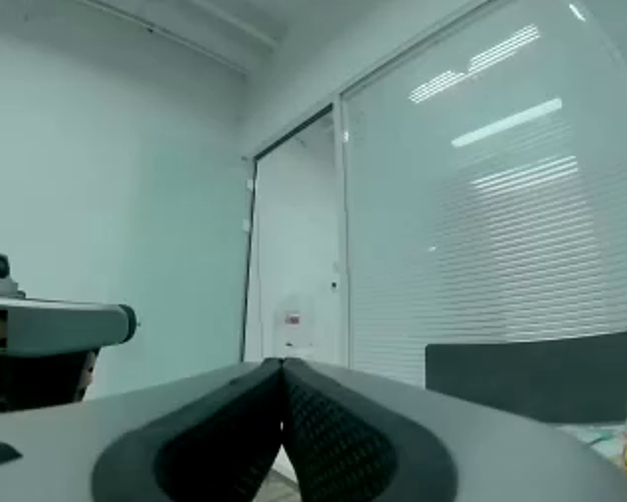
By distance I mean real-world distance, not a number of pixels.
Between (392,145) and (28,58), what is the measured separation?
8.200 feet

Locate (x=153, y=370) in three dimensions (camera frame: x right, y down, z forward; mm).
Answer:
(-955, 756, 1637)

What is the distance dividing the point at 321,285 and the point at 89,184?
185.7cm

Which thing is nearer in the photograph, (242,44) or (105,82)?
(105,82)

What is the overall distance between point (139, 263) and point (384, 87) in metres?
1.76

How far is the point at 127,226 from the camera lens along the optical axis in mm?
1674

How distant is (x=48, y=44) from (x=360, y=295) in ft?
8.87

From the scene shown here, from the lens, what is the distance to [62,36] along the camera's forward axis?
1.43 metres

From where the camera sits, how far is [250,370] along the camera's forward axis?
0.10 metres

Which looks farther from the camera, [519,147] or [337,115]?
[337,115]

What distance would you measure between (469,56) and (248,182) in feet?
5.63

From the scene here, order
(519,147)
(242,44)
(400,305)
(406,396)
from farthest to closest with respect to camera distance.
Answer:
1. (242,44)
2. (400,305)
3. (519,147)
4. (406,396)

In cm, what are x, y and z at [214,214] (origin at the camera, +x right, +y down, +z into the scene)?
(-70.4, -25.4, 204.2)

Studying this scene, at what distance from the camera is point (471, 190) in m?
1.04

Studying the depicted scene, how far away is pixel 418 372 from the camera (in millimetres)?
1078

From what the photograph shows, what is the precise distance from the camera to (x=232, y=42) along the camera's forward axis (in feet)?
7.35

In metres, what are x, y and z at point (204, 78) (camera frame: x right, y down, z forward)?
(-0.917, -1.473, 2.180)

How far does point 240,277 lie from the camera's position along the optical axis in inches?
81.84

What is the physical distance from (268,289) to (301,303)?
0.31 metres

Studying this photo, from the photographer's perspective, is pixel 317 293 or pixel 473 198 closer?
pixel 473 198

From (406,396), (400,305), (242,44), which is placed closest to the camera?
(406,396)

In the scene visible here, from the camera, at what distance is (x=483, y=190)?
1.00 m

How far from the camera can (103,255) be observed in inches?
61.59
